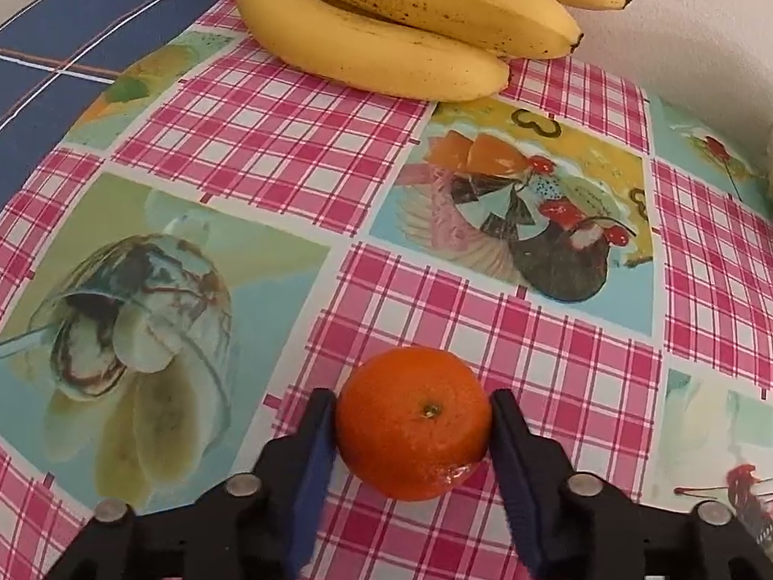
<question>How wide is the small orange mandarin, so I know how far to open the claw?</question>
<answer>3.8 cm.</answer>
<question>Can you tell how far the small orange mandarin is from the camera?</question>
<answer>9.8 cm.</answer>
